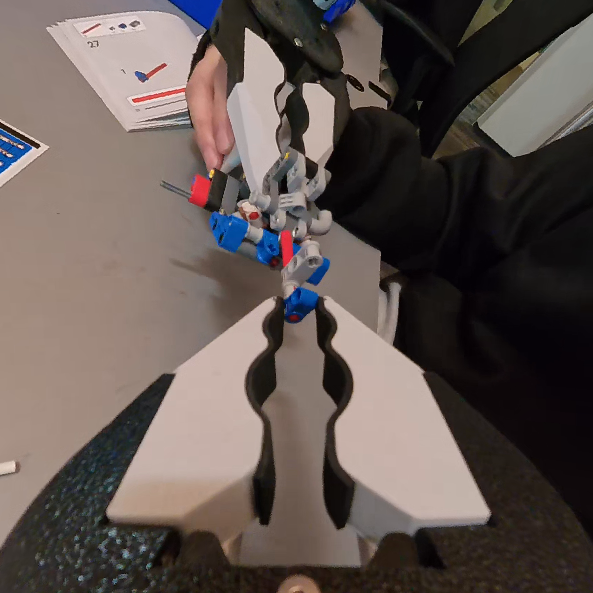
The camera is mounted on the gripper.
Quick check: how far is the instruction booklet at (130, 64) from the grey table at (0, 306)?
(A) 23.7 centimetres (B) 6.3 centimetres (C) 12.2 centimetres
(A)
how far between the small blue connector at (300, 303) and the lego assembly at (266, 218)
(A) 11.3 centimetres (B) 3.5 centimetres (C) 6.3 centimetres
(C)
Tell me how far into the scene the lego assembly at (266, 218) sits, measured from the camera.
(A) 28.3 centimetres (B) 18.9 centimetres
(B)
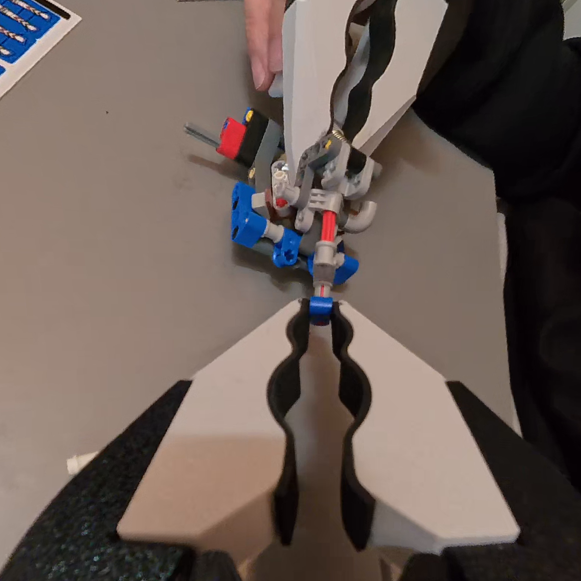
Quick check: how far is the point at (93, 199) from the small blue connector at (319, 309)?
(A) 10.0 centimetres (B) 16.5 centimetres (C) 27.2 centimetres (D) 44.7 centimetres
(A)
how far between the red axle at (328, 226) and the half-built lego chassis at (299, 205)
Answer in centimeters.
1.6 centimetres
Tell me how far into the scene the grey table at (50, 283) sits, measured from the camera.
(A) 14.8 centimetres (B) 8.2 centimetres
(A)
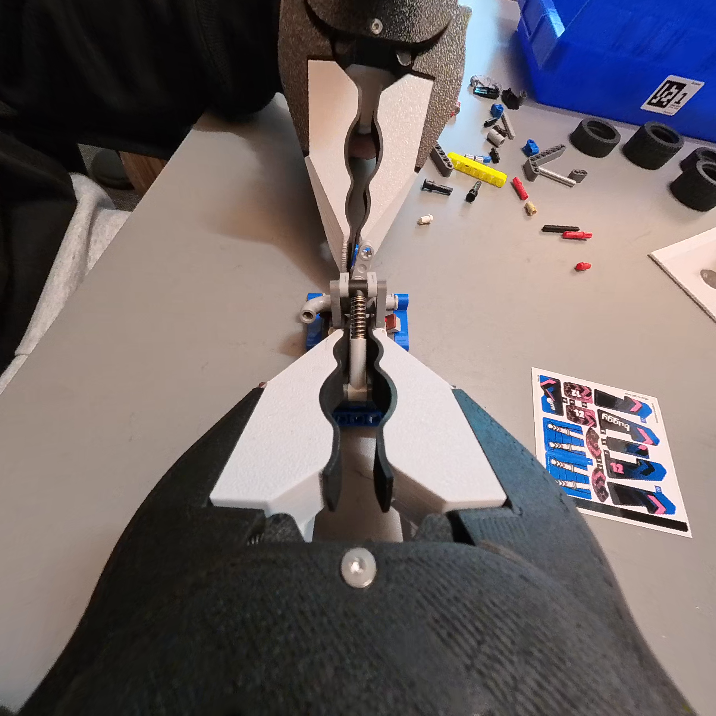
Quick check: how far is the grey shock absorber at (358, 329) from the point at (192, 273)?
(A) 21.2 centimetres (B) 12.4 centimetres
(B)
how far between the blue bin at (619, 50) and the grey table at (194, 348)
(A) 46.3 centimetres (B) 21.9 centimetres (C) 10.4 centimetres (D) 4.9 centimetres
(A)
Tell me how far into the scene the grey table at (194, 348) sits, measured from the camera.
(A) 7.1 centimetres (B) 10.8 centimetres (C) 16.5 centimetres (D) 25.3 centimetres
(C)
